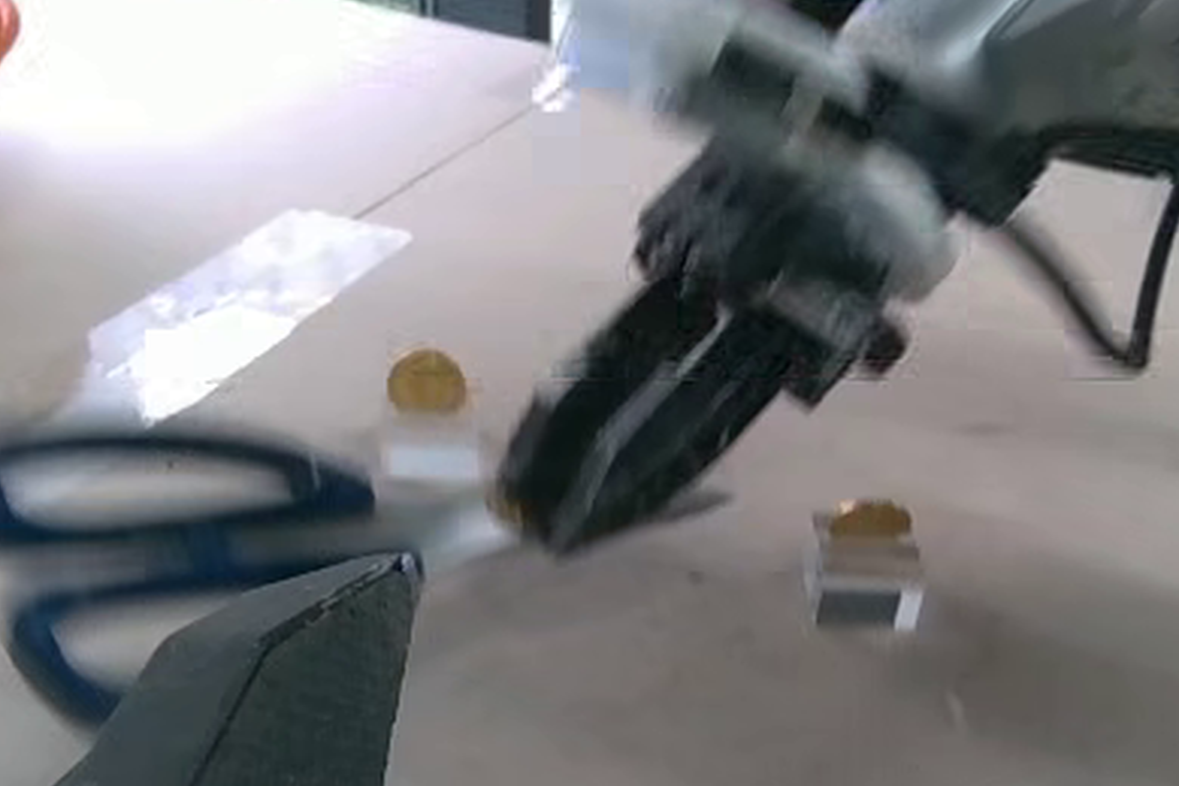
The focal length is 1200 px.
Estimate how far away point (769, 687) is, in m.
0.299
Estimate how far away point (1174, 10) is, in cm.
25.2
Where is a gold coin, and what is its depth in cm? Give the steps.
Pixel: (427, 385)
Opposite edges: (388, 383), (467, 383)
Size in pixels = 467 - 388 = 79 px
Physical size ≈ 2.3 cm
Depth = focal length * physical size / size in pixels = 1200 * 2.3 / 79 = 34.9 cm
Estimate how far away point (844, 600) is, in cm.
32.0
